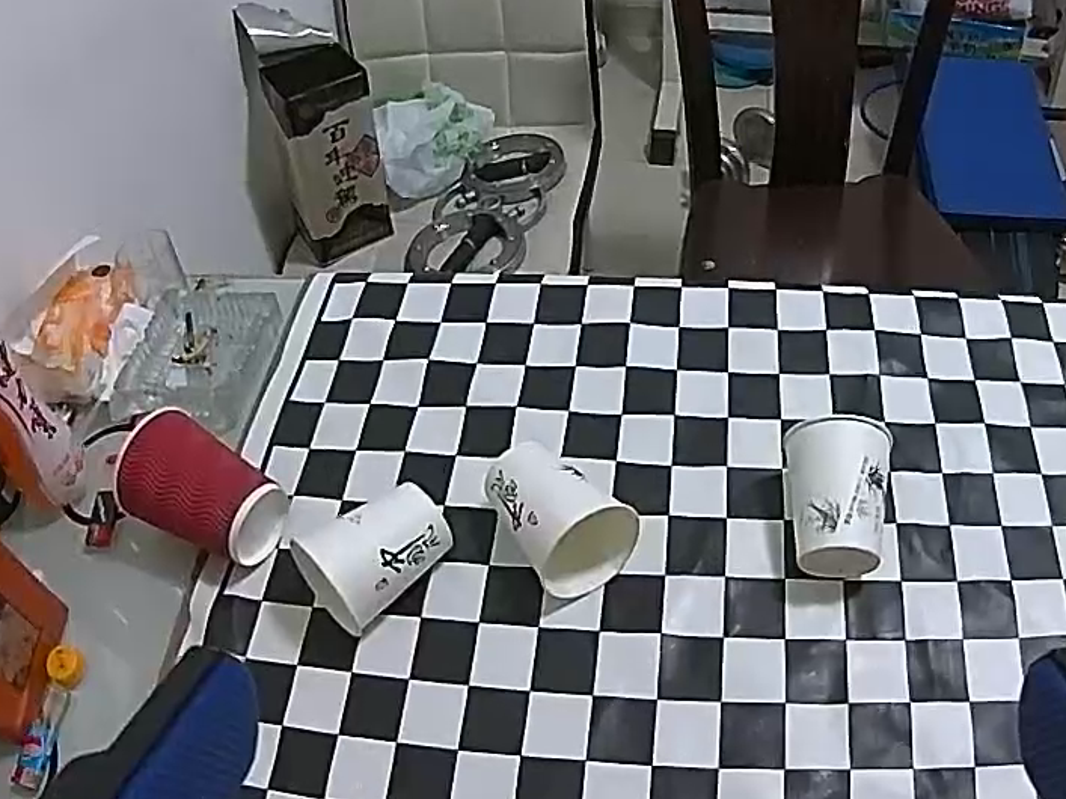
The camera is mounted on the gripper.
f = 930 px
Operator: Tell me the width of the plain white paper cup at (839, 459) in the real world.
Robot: 2.3 inches.
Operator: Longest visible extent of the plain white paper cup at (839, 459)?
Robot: 3.8 inches.
